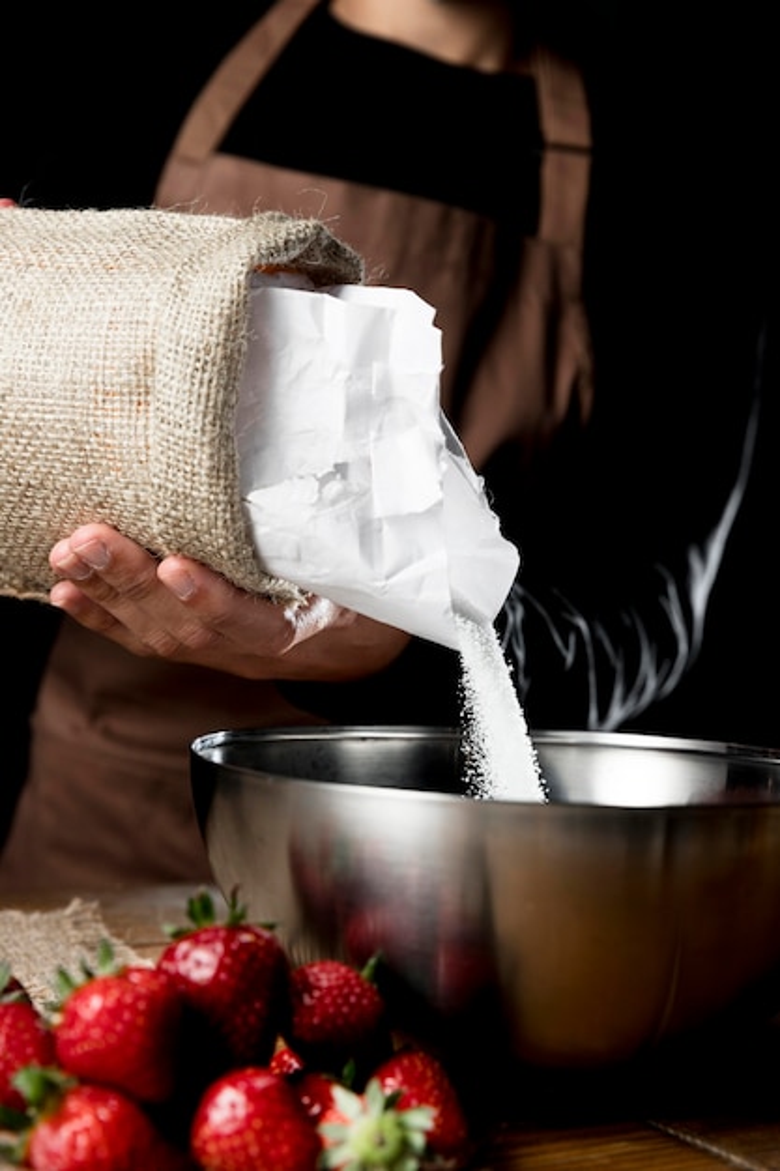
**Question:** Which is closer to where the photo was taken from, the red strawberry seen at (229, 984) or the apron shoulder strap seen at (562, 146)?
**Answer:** red strawberry

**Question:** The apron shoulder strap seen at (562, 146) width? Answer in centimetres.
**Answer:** 2.6

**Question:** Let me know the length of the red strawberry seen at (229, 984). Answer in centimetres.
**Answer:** 5.3

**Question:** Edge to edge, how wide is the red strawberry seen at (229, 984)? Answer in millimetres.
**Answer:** 33

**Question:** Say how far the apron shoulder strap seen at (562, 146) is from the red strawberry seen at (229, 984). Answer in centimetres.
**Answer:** 71.2

